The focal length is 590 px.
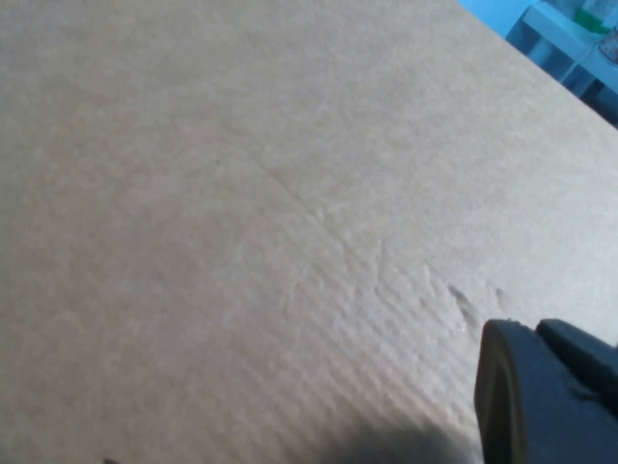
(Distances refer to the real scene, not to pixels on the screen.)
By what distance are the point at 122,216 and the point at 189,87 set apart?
0.051 m

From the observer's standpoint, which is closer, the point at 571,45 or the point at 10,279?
the point at 10,279

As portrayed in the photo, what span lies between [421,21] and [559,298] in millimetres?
133

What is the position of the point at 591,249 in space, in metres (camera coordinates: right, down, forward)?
(0.088, 0.004, 0.185)

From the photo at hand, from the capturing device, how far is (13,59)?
5.57 inches

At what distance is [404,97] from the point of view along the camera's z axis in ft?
0.657

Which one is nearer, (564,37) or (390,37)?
(390,37)

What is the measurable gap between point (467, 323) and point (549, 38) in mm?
1049

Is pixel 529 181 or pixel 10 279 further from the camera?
pixel 529 181

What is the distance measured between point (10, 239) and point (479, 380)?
0.312ft

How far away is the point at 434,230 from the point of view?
0.531 feet

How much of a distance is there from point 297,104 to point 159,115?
4.4 cm

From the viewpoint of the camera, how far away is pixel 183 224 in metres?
0.129

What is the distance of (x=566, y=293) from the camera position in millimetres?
167

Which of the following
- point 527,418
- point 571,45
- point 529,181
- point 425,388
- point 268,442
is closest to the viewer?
point 527,418

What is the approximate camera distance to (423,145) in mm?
186

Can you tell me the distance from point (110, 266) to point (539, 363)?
0.080m

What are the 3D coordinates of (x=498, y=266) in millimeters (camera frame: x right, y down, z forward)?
(52, 8, 163)

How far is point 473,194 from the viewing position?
180 millimetres

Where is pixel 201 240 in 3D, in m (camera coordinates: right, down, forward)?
(-0.024, 0.000, 0.129)

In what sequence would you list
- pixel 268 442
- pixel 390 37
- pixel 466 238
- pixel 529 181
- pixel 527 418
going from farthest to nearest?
pixel 390 37 → pixel 529 181 → pixel 466 238 → pixel 268 442 → pixel 527 418

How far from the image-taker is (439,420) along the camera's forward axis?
0.124 metres

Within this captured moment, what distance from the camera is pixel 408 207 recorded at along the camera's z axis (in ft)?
0.539
